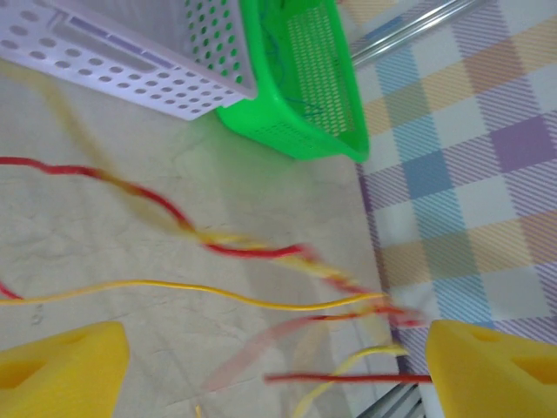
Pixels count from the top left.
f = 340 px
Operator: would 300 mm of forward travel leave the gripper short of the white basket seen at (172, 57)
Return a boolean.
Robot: false
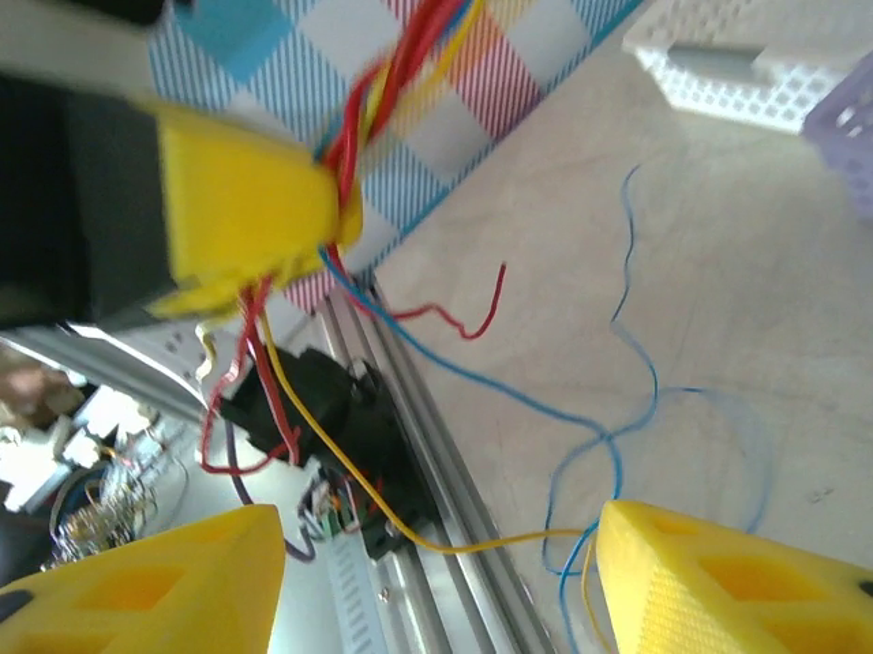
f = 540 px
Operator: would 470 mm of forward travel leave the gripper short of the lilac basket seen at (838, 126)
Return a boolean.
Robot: false
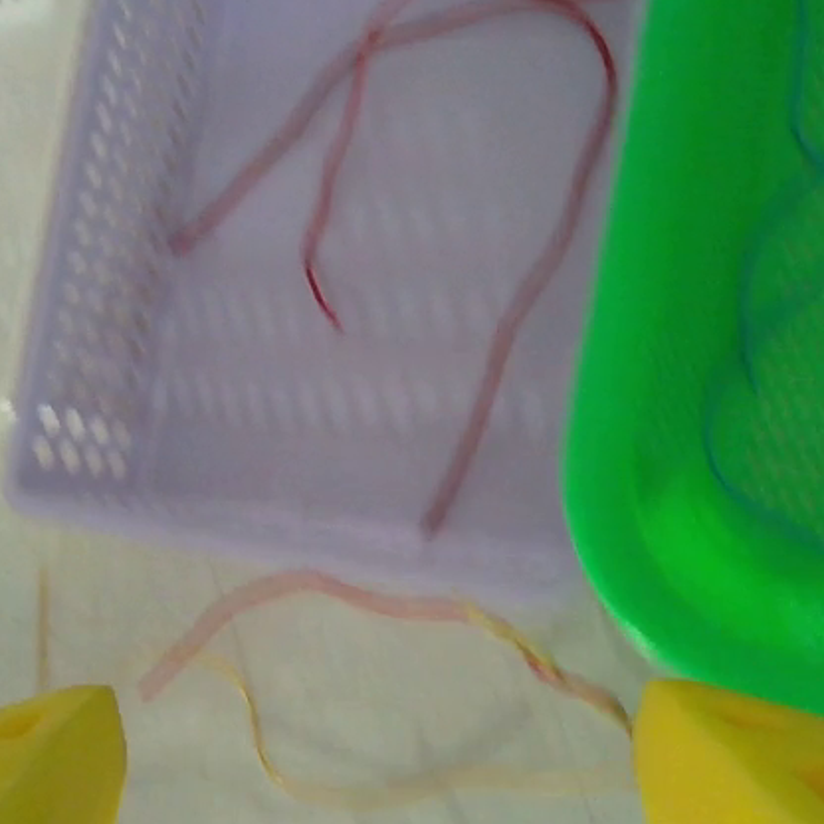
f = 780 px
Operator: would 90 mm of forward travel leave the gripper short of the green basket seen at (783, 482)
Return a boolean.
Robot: true
